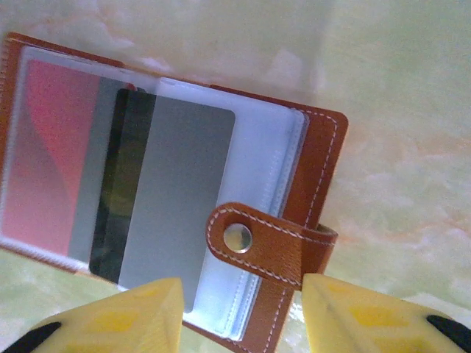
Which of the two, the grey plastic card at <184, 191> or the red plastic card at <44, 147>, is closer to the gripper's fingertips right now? The grey plastic card
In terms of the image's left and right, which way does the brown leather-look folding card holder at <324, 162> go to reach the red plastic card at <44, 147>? Left
